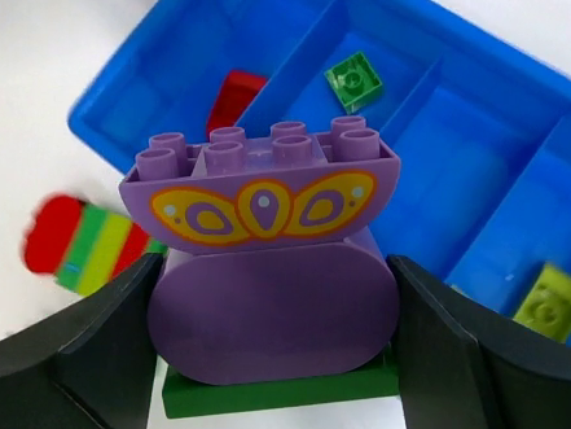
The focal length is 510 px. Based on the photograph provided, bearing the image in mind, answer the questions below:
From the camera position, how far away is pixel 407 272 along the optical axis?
0.128 m

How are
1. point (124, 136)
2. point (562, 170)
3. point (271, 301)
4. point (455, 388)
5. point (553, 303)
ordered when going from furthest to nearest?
1. point (124, 136)
2. point (562, 170)
3. point (553, 303)
4. point (271, 301)
5. point (455, 388)

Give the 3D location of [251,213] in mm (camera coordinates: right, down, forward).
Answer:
(-8, 0, 116)

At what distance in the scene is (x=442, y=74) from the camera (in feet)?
1.164

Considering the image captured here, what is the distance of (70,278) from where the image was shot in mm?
371

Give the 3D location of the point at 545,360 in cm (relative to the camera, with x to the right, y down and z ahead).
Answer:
(3.8, 2.1, 7.5)

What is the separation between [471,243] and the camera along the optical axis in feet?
1.069

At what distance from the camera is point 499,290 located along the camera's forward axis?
0.342m

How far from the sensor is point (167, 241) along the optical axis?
0.119 metres

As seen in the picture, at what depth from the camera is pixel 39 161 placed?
1.402 ft

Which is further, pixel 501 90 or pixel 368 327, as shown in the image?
pixel 501 90

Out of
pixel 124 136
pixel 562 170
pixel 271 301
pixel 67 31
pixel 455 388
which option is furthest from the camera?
pixel 67 31

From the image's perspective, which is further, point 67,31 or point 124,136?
point 67,31

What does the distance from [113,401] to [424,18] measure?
0.929 ft

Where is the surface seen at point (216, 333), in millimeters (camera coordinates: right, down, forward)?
(-17, 29, 127)

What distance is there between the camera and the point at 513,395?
0.226 feet

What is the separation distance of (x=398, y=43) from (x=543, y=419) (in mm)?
337

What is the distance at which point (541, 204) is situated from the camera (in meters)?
0.347

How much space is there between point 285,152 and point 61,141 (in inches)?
14.36

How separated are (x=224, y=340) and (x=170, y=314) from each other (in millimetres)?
15

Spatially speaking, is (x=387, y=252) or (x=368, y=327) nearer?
(x=368, y=327)

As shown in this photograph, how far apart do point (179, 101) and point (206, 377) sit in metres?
0.316

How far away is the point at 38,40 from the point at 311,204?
433 millimetres
